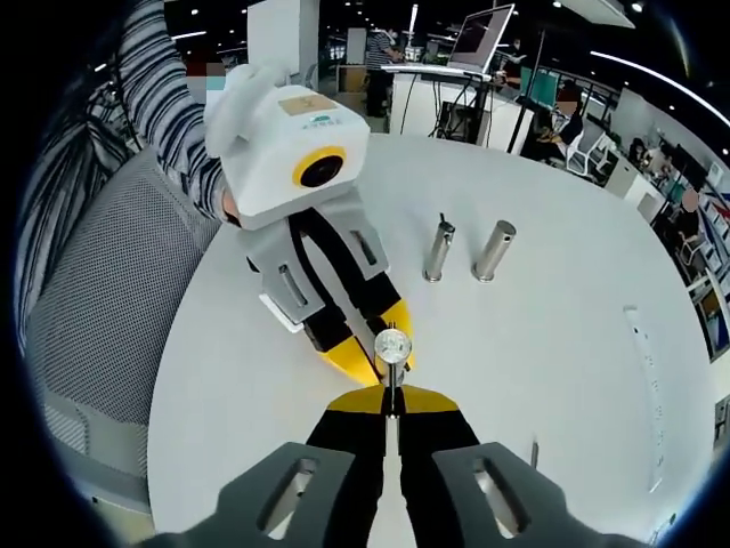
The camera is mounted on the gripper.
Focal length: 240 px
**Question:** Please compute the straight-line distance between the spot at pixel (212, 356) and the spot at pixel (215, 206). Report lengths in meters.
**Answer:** The distance separating the spot at pixel (212, 356) and the spot at pixel (215, 206) is roughly 0.128 m.

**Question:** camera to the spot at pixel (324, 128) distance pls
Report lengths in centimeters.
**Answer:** In this image, the depth of the spot at pixel (324, 128) is roughly 8.1 cm.

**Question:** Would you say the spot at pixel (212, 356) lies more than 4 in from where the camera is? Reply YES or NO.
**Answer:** YES

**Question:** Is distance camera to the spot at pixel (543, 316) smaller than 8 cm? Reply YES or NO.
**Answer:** NO

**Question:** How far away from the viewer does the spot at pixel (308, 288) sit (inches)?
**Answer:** Along the camera's viewing axis, the spot at pixel (308, 288) is 5.3 in out.

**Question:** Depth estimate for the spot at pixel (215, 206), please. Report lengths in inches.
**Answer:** The spot at pixel (215, 206) has a depth from the camera of 5.3 in.

